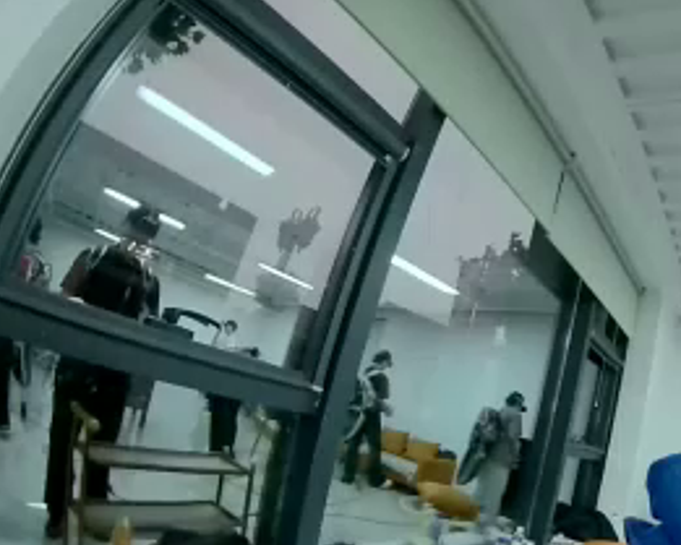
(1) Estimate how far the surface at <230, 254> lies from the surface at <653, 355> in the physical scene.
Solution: Roughly 3.127 m.
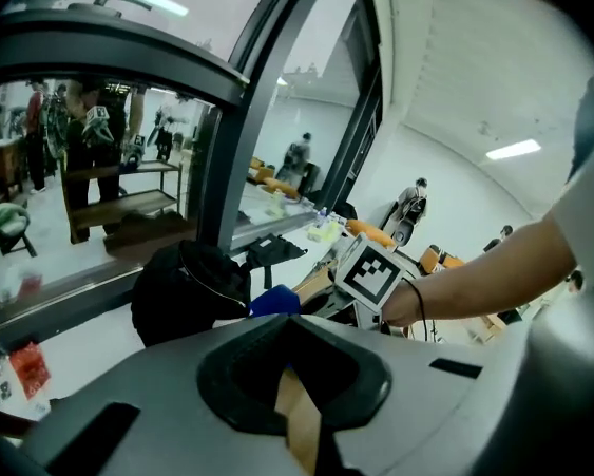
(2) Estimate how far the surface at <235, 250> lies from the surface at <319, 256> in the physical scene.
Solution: Roughly 0.606 m.
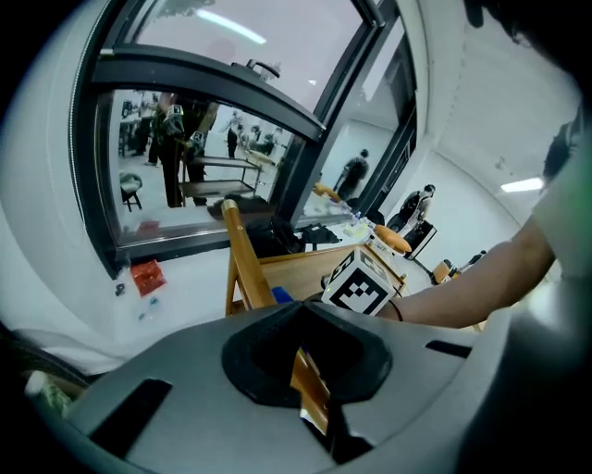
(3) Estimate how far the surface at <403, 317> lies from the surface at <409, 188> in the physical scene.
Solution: Roughly 3.228 m.
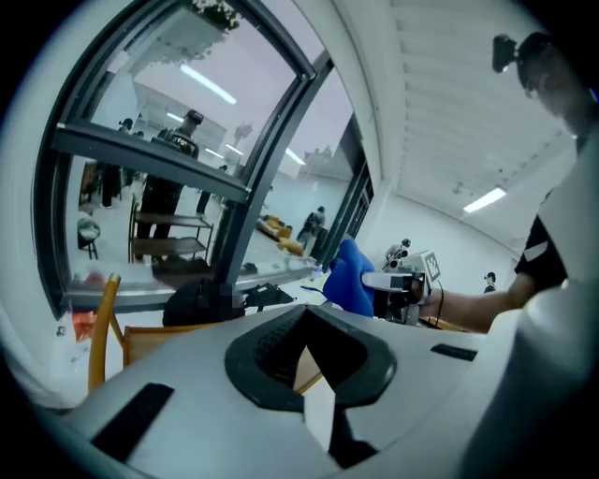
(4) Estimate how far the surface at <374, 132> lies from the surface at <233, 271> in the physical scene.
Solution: Roughly 2.185 m.
